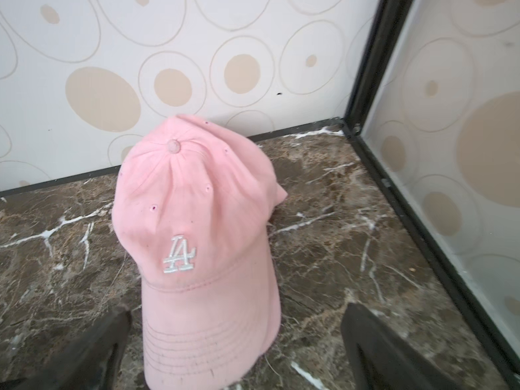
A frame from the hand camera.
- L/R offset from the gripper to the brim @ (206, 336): Left 2.7 cm.
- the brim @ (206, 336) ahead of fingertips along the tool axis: 5.3 cm.
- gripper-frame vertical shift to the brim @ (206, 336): Down 9.7 cm.
